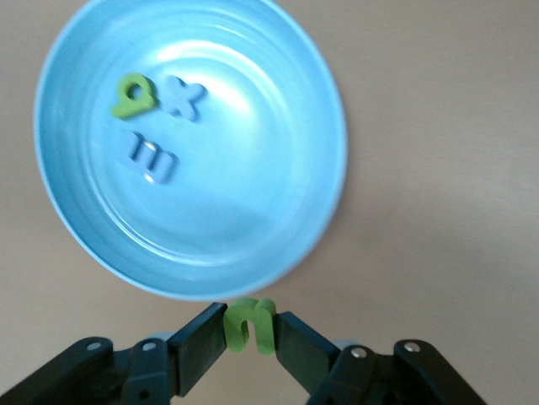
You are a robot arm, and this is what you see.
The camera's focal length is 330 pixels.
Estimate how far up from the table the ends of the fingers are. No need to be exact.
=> 7 centimetres
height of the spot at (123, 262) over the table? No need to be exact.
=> 2 centimetres
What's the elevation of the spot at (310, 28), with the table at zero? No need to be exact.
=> 0 centimetres
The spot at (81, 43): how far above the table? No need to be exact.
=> 2 centimetres
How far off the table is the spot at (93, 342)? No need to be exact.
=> 14 centimetres
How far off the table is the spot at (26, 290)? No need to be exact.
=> 0 centimetres
